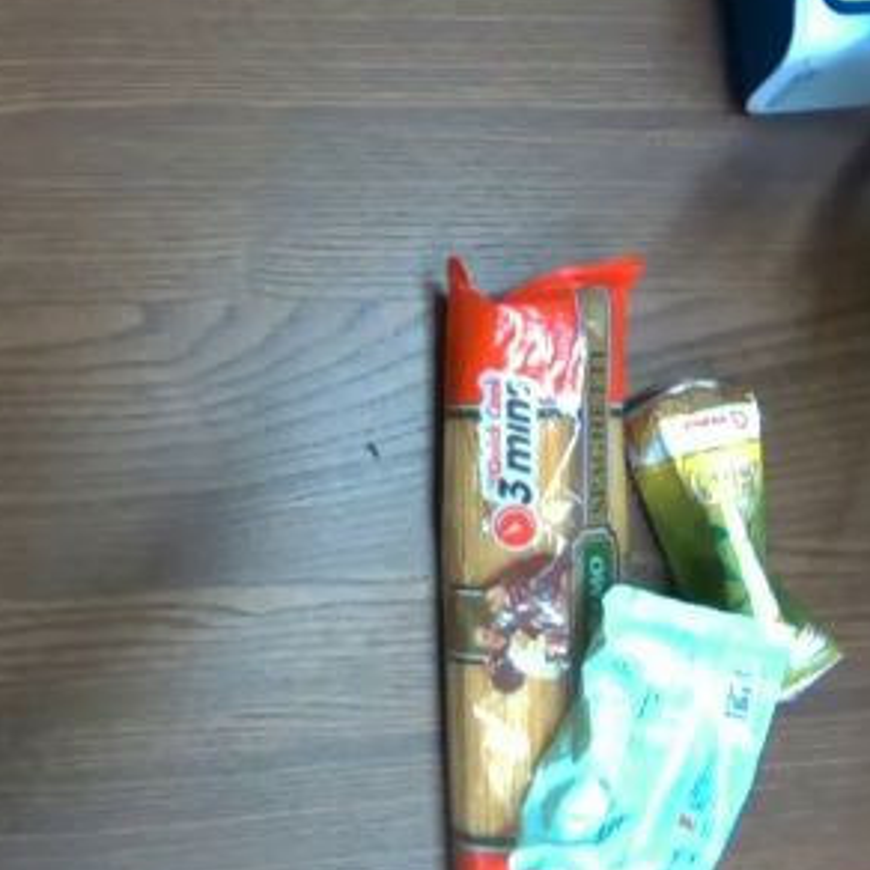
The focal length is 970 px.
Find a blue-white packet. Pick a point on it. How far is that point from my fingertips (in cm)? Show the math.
Where the fingertips would meet: pixel (353, 741), depth: about 9.5 cm
Blue-white packet: pixel (642, 782), depth: about 38.4 cm
Ahead = object depth - fingertip depth = 38.4 - 9.5 = 28.9 cm
Right of the fingertips: about 11.2 cm
Down from the fingertips: about 11.9 cm
Distance = sqrt(ahead^2 + right^2 + down^2) = sqrt(28.9^2 + 11.2^2 + 11.9^2) = 33.2 cm
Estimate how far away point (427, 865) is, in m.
0.426
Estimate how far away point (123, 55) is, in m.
0.430
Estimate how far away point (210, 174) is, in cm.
43.3
